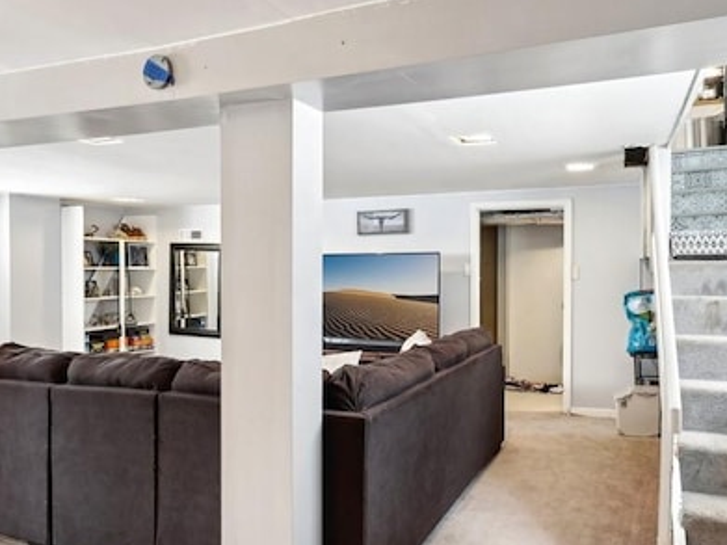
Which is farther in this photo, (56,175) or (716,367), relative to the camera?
(56,175)

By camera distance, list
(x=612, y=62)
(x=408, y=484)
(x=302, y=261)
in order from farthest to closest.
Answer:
(x=408, y=484), (x=302, y=261), (x=612, y=62)

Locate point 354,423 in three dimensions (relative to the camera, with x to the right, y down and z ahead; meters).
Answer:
(-0.02, 0.55, 2.09)

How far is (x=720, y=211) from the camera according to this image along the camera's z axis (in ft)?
11.2

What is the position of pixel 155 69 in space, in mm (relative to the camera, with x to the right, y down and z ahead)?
(-653, -648, 1924)

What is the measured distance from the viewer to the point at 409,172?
435cm

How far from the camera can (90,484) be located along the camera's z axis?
8.70 ft

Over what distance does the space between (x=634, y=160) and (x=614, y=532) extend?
2184 millimetres

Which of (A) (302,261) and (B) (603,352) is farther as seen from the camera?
(B) (603,352)

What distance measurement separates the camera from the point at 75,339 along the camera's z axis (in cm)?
650

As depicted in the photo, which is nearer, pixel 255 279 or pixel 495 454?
pixel 255 279

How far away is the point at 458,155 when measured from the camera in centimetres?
366

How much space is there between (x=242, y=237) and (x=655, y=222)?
202 centimetres

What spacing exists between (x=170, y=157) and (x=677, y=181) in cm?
346

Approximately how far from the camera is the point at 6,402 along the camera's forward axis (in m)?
2.90

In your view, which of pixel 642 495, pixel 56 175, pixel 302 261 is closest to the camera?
pixel 302 261

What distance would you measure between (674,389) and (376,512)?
1.26 meters

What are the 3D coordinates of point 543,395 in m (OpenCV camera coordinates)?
(1.92, 1.30, 5.86)

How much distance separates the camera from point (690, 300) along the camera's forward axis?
2.83m

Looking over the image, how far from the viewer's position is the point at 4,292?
5.91 meters

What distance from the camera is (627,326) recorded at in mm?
4813

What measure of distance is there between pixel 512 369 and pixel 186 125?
5.08 meters

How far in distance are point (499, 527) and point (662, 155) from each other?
7.00 ft
